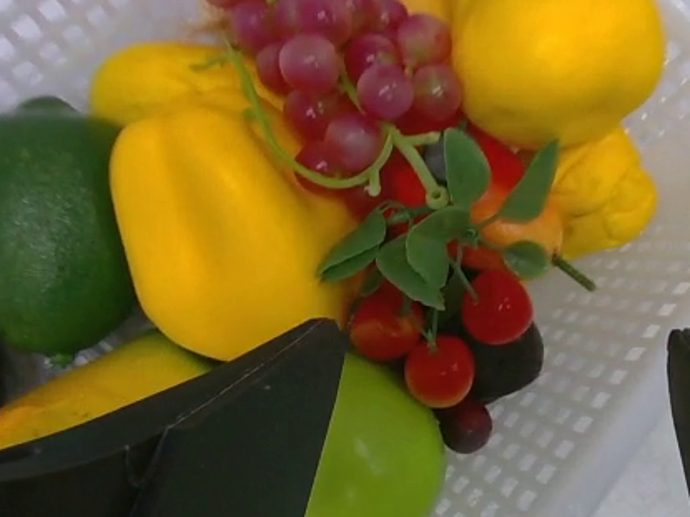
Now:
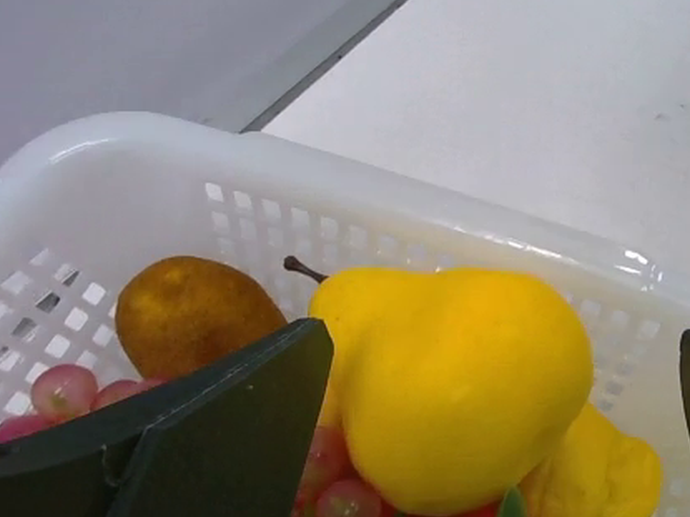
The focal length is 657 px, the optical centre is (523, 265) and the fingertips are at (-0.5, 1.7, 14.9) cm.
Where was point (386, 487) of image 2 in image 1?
[468, 92]
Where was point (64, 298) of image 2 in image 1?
out of view
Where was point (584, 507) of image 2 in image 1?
[592, 195]
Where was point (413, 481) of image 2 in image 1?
[487, 98]
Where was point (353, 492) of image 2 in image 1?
[448, 78]
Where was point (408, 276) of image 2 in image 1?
out of view
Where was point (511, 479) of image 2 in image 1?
[558, 131]
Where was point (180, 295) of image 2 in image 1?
out of view
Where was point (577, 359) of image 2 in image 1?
[650, 65]
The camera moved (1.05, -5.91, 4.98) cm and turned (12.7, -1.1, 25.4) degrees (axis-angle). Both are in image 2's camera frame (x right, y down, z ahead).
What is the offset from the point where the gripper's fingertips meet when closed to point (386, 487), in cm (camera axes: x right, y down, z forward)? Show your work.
Same point in image 1: (468, 92)
Lens distortion: small
Without the rotation = (468, 92) rotated by (-12.7, 1.1, -25.4) degrees = (446, 273)
Shift in y = 273 − 487 = -214 px
Pixels from centre = 273 − 265 = 8 px
Depth = (focal length × move down − pixels from centre × move ahead) ÷ shift = (657 × (-5.91) − 8 × 4.98) ÷ (-214) = (-3882.87 − 39.84) ÷ (-214) = -3922.71 ÷ (-214) = 18.3 cm
Right of the camera = (x − centre x) × depth ÷ focal length = (386 − 523) × 18.3 ÷ 657 = -3.8 cm
Down from the camera = (y − centre y) × depth ÷ focal length = (487 − 265) × 18.3 ÷ 657 = 6.2 cm
From the fingertips = (right, down, depth) − fingertips = (-3.8, 6.2, 18.3) − (-0.5, 1.7, 14.9) = (-3.3, 4.5, 3.4) cm
Would the fingertips close on that exact spot? no
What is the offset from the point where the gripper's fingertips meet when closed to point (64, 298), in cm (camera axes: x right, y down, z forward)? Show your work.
Same point in image 1: out of view, so can't triangulate
Depth by eye ≈ 21.4 cm
Right of the camera ≈ -15.2 cm
Down from the camera ≈ 1.1 cm
From the fingertips = (right, down, depth) − fingertips = (-15.2, 1.1, 21.4) − (-0.5, 1.7, 14.9) = (-14.7, -0.6, 6.5) cm
Would the fingertips close on that exact spot? no
